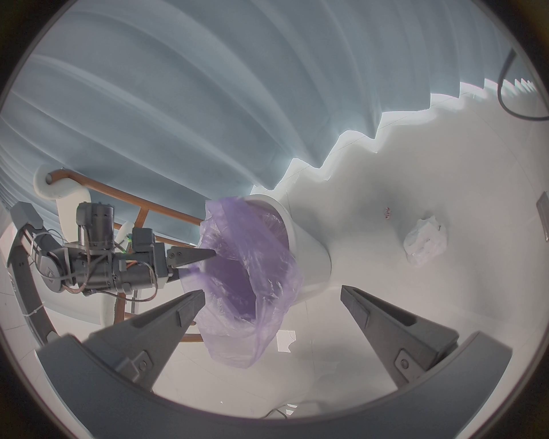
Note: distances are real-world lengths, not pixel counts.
Based on this photo, what's the distance between the point at column 332, row 273 and the point at column 187, row 106?
Answer:
558 mm
Which one is more distant from the lens: the point at column 336, row 125 or the point at column 360, row 201?
Answer:
The point at column 336, row 125
If you measured from the camera, would the point at column 187, row 106 or the point at column 363, row 321 be closer?
Answer:
The point at column 363, row 321
please estimate depth for the point at column 389, row 266
Answer:
272 mm
How far does the point at column 141, row 202 lie from the point of view of this shot?
Answer:
368 mm
I want to know how far the point at column 332, row 273 is from the camera.
Answer:
352 mm
